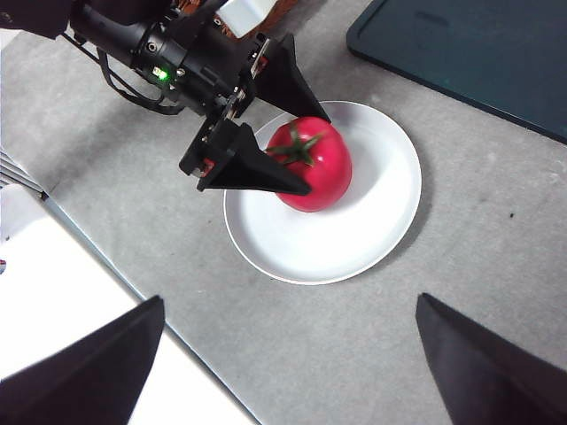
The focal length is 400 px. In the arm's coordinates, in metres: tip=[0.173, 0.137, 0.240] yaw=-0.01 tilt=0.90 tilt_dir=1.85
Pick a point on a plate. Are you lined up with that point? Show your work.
Plate: pixel (330, 245)
Going straight down, the gripper lands at: (385, 375)
Gap right in the image: about -0.036 m
Gap up in the image: about 0.108 m
Image right, in the arm's axes = (cos(yaw), sin(yaw)) = (cos(-0.01), sin(-0.01)) = (1.000, -0.010)
Image up, in the arm's axes = (-sin(yaw), cos(yaw)) = (0.010, 1.000)
Move = gap right * image right + gap up * image up = -0.036 * (1.000, -0.010) + 0.108 * (0.010, 1.000) = (-0.035, 0.108) m
New position = tip + move = (0.173, 0.137) + (-0.035, 0.108) = (0.138, 0.245) m
Distance to move = sqrt((-0.035)^2 + 0.108^2) = 0.114 m
Lined up (within 0.02 m)? 0.114 >= 0.02, so no
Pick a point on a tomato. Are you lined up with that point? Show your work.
Tomato: pixel (307, 145)
Going straight down, the gripper lands at: (385, 375)
Gap right in the image: about -0.033 m
Gap up in the image: about 0.164 m
Image right, in the arm's axes = (cos(yaw), sin(yaw)) = (cos(-0.01), sin(-0.01)) = (1.000, -0.010)
Image up, in the arm's axes = (-sin(yaw), cos(yaw)) = (0.010, 1.000)
Move = gap right * image right + gap up * image up = -0.033 * (1.000, -0.010) + 0.164 * (0.010, 1.000) = (-0.031, 0.164) m
New position = tip + move = (0.173, 0.137) + (-0.031, 0.164) = (0.142, 0.301) m
Distance to move = sqrt((-0.031)^2 + 0.164^2) = 0.167 m
Lined up (within 0.02 m)? 0.167 >= 0.02, so no
